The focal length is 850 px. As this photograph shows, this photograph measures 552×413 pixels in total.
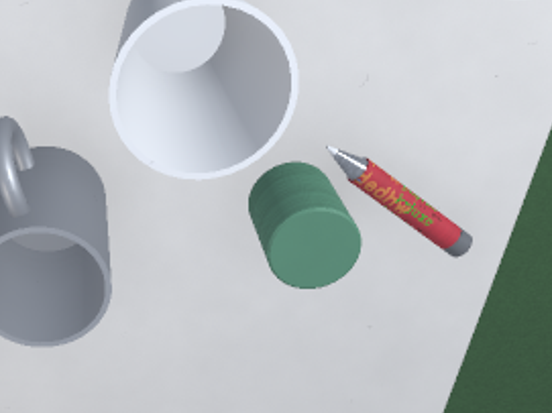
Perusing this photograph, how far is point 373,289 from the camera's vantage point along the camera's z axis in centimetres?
54.4

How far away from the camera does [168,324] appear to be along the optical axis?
0.527m

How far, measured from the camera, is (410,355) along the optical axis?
57.3 cm

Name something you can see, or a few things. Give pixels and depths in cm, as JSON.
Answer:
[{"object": "marker", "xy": [402, 202], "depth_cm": 50.1}, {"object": "cup", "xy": [200, 78], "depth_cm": 44.2}, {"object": "mug", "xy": [39, 267], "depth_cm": 46.4}, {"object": "cylinder", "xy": [302, 226], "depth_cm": 44.4}]

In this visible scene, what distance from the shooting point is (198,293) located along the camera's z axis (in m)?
0.521
